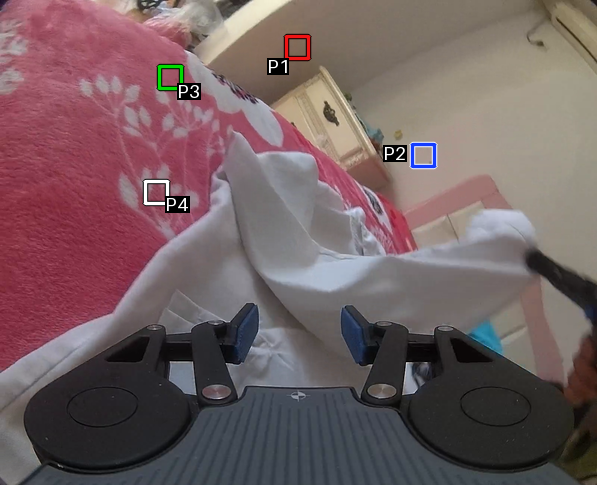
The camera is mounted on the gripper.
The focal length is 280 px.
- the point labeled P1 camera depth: 1.117 m
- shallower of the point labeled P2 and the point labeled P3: the point labeled P3
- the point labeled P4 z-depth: 0.153 m
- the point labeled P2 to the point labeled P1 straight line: 0.841 m
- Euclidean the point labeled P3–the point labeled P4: 0.135 m
